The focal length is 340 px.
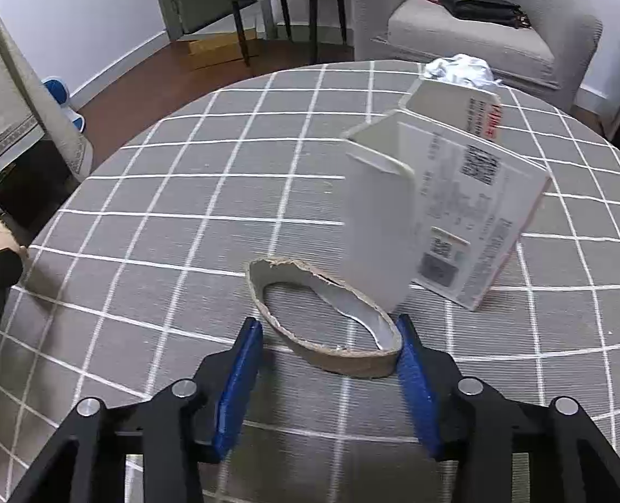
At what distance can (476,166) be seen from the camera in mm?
88

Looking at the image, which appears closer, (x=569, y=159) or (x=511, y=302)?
(x=511, y=302)

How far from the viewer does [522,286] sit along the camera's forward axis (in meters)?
0.13

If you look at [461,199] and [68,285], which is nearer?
[461,199]

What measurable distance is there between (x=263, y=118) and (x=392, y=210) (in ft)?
0.55

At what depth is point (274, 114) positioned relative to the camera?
8.81 inches

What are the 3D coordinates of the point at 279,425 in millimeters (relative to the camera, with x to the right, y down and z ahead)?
(-12, 65, 114)

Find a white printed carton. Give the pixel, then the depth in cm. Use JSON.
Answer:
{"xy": [438, 200], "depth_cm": 10.5}

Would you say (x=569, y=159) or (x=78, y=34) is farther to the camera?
(x=78, y=34)

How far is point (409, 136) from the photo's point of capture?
0.10 m

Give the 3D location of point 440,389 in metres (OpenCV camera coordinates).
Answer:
(0.034, 0.037, 0.080)

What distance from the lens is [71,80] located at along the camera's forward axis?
1393 mm

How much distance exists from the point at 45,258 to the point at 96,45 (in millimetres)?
2057

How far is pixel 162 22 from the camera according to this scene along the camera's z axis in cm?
174.4

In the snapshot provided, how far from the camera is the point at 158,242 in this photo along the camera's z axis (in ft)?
0.56

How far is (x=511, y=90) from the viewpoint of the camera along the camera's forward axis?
227mm

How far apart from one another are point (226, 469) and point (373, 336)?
0.08m

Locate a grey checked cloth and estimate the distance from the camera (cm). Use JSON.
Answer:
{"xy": [163, 172], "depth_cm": 20.1}

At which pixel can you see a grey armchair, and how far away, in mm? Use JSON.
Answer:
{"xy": [474, 40], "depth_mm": 690}

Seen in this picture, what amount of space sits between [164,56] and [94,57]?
46.7 cm
